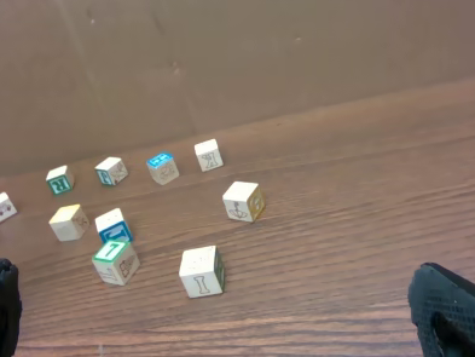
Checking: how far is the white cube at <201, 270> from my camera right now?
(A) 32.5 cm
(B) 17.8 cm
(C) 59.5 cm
A

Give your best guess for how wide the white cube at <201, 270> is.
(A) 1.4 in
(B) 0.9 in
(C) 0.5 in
A

